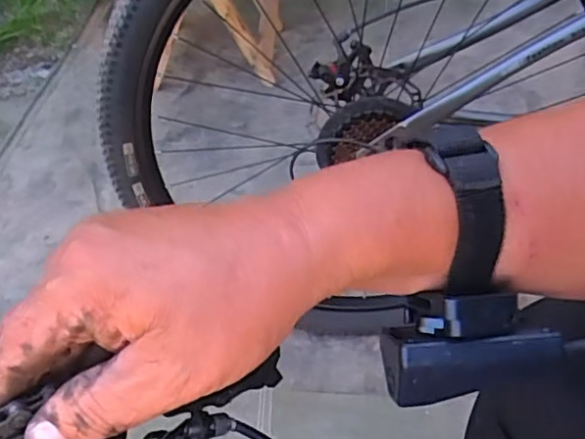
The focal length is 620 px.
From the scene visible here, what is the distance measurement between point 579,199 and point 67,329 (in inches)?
7.90

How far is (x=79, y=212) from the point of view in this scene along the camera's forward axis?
1179mm

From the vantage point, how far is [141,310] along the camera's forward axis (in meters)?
0.203

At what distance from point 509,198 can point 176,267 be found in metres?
0.133

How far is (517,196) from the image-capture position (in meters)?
0.248

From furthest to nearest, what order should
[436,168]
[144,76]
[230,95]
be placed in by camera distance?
[230,95], [144,76], [436,168]

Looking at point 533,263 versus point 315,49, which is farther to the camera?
point 315,49

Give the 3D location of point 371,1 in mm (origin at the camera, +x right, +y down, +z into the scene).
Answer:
(203, -560, 1602)

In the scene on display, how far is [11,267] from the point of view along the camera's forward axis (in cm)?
107.0

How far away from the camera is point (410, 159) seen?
0.822 ft

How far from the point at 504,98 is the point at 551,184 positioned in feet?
1.691

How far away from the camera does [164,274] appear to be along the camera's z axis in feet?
0.677

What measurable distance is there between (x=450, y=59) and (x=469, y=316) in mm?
555

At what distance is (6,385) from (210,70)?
1.430 metres

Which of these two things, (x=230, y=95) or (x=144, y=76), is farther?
(x=230, y=95)

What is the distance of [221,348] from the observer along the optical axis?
0.209 m

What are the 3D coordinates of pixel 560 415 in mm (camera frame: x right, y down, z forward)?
(151, 111, 356)

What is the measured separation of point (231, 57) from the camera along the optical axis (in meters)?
1.565

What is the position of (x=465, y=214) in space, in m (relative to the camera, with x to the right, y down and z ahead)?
(0.066, -0.002, 0.239)

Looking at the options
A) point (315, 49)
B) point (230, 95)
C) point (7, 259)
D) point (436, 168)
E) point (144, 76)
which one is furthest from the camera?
point (315, 49)

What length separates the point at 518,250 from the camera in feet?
0.829

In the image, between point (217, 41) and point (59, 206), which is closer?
point (59, 206)

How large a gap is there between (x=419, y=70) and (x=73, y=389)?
641 mm
